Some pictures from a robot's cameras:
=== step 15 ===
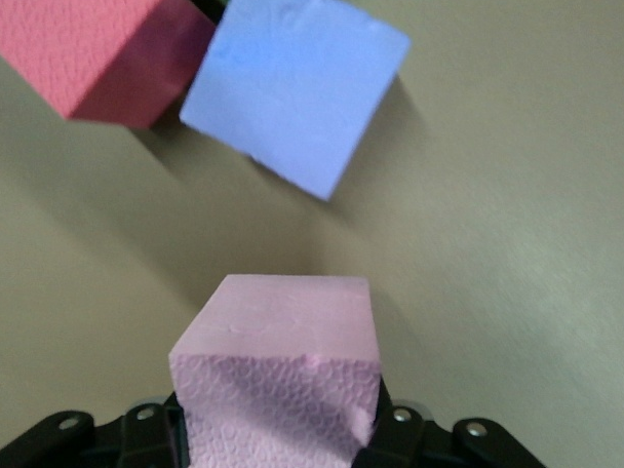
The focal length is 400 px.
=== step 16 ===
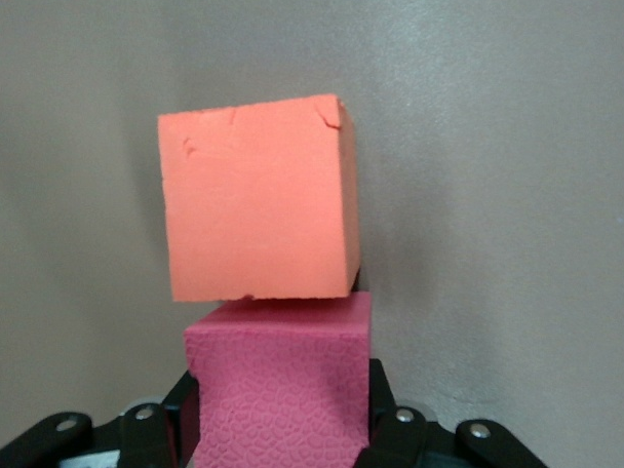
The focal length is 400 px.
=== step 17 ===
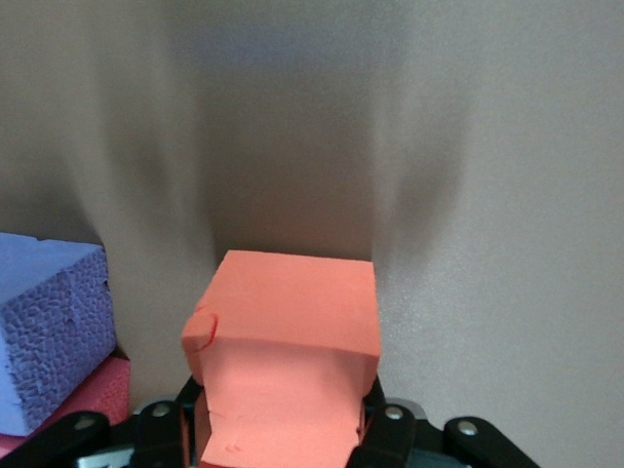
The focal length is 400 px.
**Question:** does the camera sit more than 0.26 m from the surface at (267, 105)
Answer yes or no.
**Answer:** no

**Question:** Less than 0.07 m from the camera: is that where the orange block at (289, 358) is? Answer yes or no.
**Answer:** no

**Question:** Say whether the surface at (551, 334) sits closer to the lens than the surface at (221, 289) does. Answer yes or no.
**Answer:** no

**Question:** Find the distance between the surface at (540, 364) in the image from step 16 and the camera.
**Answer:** Roughly 0.170 m from the viewpoint.

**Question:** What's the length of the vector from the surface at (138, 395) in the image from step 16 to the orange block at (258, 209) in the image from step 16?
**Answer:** They're about 0.147 m apart.

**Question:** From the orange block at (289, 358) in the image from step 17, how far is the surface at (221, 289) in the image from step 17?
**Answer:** Roughly 0.038 m in a straight line.

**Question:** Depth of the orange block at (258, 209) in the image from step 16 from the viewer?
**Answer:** About 0.125 m.

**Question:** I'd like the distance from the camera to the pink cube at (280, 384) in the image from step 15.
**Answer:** Looks like 0.112 m.

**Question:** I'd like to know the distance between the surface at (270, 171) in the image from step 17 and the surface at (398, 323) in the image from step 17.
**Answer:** Just about 0.089 m.

